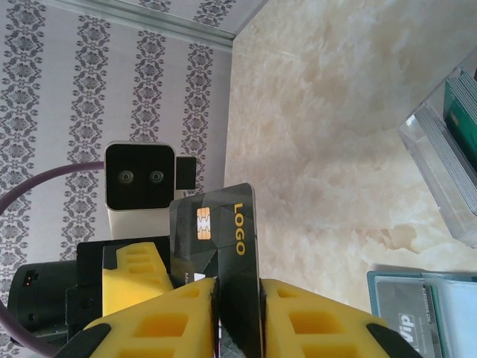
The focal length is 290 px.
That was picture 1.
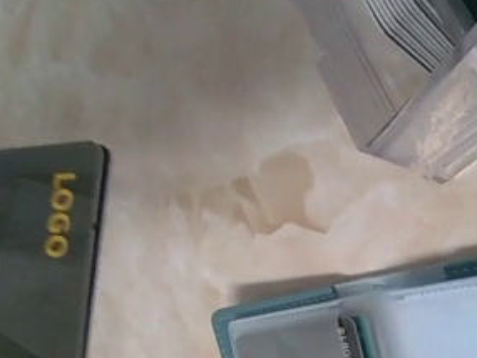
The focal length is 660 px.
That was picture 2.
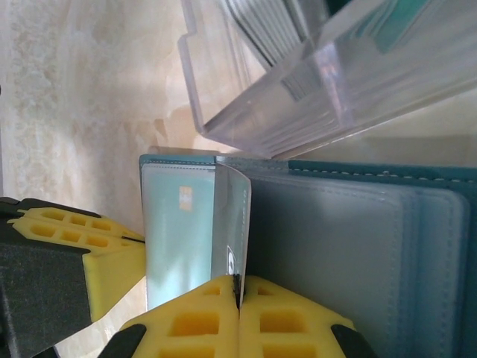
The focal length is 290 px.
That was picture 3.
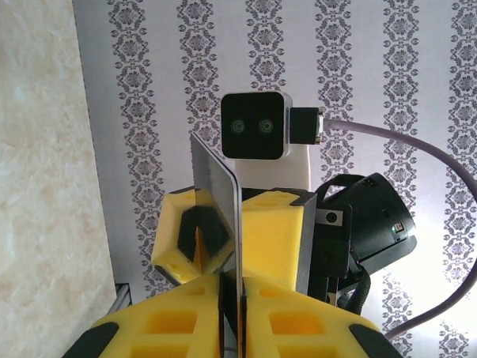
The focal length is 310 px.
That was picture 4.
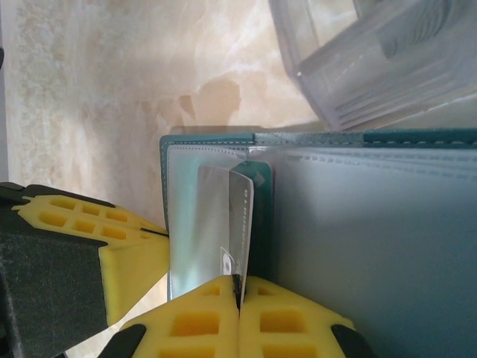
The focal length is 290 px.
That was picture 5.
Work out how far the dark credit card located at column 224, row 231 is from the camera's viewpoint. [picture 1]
9.5cm

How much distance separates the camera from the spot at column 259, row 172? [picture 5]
9.7cm

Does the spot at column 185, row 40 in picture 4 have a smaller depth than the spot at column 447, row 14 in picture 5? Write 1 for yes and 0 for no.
0

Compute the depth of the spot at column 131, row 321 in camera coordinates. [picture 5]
6.6cm

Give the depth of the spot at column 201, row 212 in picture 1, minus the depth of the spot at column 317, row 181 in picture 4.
-56.0cm

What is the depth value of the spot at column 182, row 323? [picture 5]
7.0cm

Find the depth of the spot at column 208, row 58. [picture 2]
24.3cm

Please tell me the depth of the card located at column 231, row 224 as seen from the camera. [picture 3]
9.7cm

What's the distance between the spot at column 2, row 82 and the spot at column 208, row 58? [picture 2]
17.6cm

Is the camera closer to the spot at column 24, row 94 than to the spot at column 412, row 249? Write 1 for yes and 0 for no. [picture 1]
0

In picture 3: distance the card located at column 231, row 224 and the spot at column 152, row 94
9.7cm

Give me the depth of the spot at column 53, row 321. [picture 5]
10.8cm

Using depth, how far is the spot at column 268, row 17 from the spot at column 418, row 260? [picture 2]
9.1cm

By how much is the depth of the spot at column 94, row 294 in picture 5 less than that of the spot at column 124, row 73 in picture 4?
50.4cm

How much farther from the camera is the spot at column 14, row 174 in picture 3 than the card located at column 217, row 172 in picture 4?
35.7cm

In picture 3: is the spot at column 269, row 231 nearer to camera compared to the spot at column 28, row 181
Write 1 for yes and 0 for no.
1

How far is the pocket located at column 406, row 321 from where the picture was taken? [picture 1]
26.9cm

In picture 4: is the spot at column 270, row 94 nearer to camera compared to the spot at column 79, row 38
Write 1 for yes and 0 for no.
1

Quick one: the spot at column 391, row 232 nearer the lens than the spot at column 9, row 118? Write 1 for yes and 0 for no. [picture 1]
1

